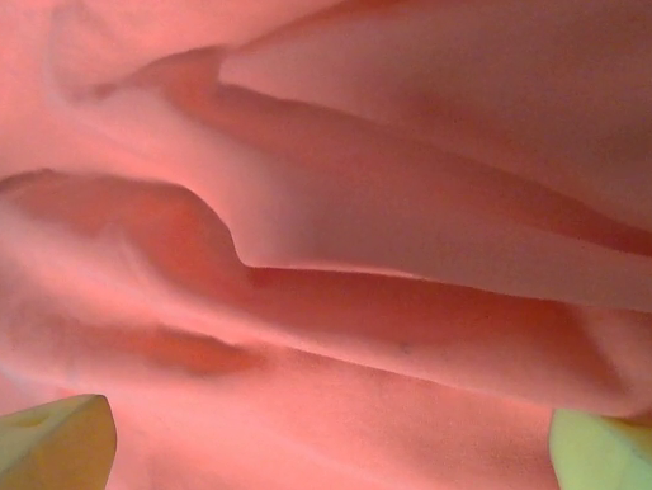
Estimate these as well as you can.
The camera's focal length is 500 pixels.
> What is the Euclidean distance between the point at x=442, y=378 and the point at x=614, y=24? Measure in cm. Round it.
Approximately 7 cm.
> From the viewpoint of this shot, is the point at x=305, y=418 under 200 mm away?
Yes
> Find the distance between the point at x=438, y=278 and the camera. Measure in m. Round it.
About 0.09 m from the camera.
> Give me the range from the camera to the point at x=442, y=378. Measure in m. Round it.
Approximately 0.09 m.
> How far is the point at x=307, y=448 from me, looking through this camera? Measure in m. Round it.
I'd say 0.12 m.
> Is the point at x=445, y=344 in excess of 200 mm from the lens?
No
